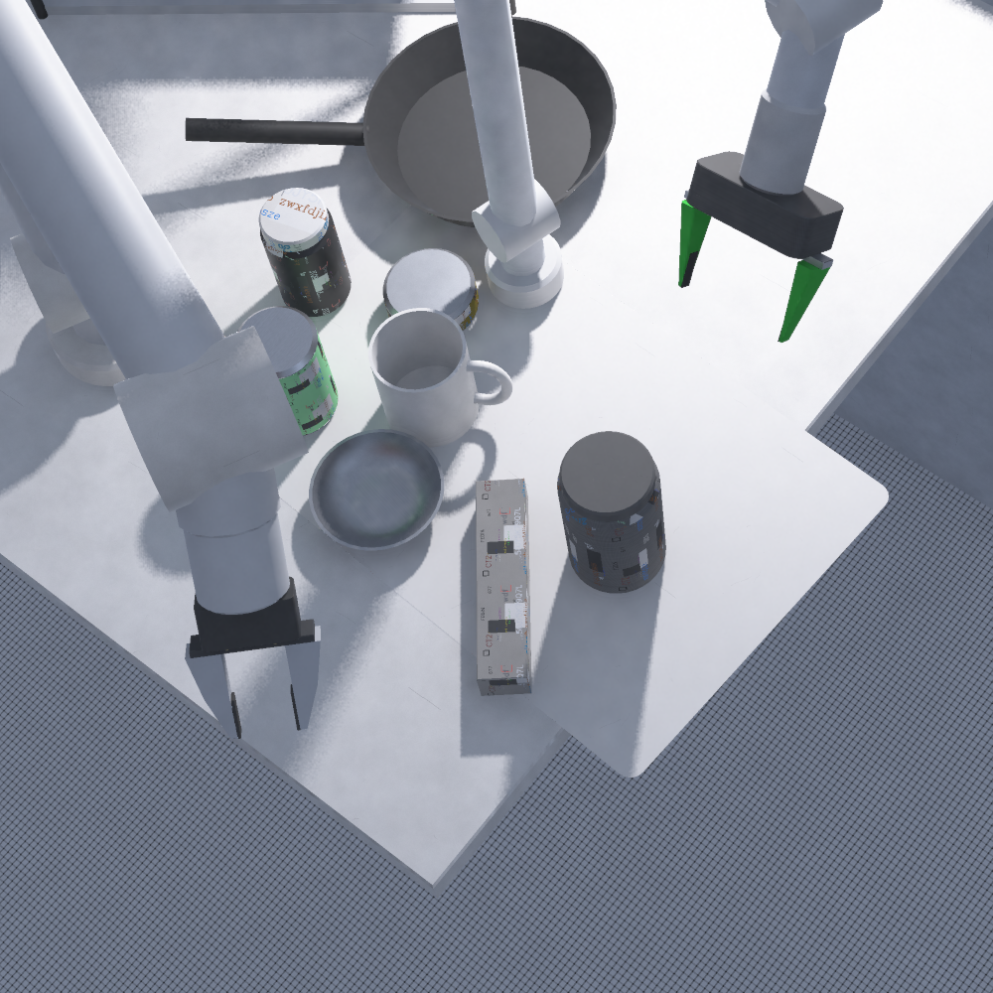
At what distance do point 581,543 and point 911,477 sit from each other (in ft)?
4.102

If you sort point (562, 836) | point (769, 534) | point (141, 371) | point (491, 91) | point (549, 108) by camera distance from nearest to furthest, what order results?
point (141, 371), point (491, 91), point (769, 534), point (549, 108), point (562, 836)

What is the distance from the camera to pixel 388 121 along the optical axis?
6.798 feet

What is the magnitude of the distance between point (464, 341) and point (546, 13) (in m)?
0.450

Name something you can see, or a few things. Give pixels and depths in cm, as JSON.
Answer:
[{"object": "mug", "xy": [424, 362], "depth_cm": 195.3}, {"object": "bowl", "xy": [376, 490], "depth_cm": 190.6}]

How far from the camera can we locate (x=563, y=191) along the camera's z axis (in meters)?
2.032

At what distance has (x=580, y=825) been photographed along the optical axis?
8.996 ft

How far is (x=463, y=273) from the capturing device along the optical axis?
196.4cm

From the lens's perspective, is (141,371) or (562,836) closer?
(141,371)

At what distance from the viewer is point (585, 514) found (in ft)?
5.645

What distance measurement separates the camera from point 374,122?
6.739 ft

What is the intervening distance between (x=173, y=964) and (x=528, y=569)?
43.38 inches

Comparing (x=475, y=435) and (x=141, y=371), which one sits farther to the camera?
(x=475, y=435)

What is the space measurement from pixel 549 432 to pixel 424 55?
1.387 ft

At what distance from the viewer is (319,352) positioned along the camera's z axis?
1.870 metres

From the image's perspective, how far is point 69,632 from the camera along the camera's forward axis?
116.01 inches

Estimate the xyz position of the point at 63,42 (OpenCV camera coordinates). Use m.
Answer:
(-0.438, -0.460, 2.187)

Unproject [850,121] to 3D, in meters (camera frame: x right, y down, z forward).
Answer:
(0.334, -0.353, 2.038)
